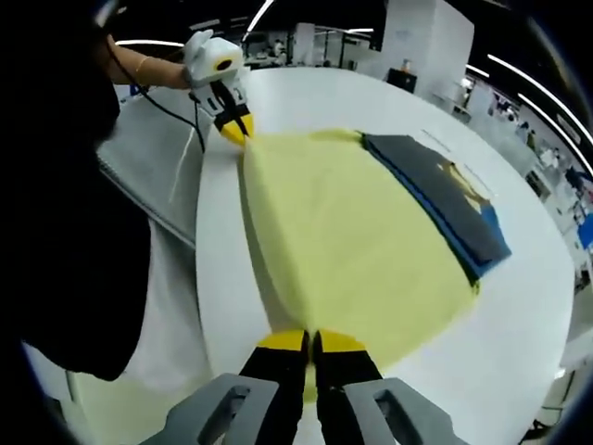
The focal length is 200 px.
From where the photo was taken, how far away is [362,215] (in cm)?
21.7

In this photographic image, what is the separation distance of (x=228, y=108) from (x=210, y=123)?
0.762ft

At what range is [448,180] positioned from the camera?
11.03 inches

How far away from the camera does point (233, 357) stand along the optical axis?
126mm

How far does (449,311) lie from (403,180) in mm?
198

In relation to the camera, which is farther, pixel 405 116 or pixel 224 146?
pixel 405 116

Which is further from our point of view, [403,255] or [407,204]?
[407,204]

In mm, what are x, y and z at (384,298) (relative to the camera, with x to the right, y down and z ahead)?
(70, 53, 161)

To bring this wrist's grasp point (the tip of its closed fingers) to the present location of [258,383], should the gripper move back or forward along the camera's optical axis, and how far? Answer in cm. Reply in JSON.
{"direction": "back", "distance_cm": 7.3}

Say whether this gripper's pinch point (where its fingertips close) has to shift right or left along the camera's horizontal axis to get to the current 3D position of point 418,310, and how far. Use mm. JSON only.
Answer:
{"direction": "right", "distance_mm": 93}

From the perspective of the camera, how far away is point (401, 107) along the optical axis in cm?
58.2

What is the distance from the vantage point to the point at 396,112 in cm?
50.6

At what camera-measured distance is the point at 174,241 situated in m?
0.198

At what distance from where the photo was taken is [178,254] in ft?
0.641

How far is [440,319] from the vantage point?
14.6 centimetres

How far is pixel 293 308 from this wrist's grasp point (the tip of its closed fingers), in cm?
2.9

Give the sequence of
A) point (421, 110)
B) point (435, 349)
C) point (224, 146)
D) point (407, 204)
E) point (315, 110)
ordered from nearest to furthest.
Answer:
point (435, 349), point (407, 204), point (224, 146), point (315, 110), point (421, 110)

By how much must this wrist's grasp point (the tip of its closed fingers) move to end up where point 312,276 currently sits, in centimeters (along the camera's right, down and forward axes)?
(-0.5, -2.2, 4.5)

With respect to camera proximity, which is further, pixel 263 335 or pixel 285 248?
pixel 285 248

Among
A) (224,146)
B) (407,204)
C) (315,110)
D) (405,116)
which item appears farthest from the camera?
(405,116)

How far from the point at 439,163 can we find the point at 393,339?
0.360m

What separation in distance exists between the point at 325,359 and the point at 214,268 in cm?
13.6

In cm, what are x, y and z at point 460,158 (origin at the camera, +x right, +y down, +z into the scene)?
(39.5, -20.5, 36.0)

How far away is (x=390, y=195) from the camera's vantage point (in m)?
0.243

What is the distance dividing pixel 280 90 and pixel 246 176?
58.7 centimetres

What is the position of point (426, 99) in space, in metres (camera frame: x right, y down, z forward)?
(1.703, -1.967, 1.866)

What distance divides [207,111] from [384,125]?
40.2 cm
